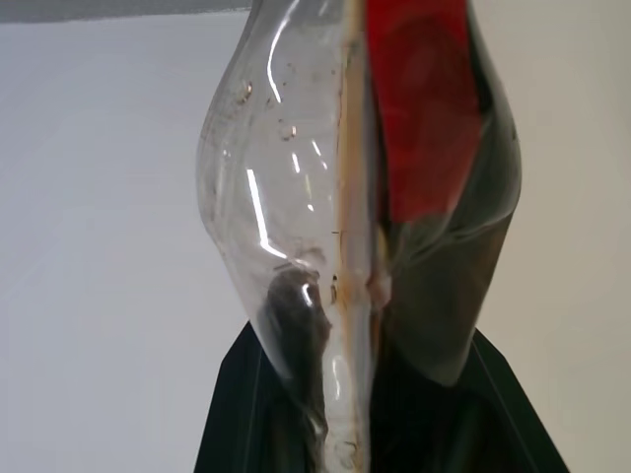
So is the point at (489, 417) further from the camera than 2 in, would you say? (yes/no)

yes

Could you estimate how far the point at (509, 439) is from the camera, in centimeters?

Maybe 5.9 cm.

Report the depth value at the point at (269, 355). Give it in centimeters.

About 7.0 cm.

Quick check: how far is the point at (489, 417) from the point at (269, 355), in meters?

approx 0.038 m

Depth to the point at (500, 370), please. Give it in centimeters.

About 7.1 cm.

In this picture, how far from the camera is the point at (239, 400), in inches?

Its depth is about 2.5 in.

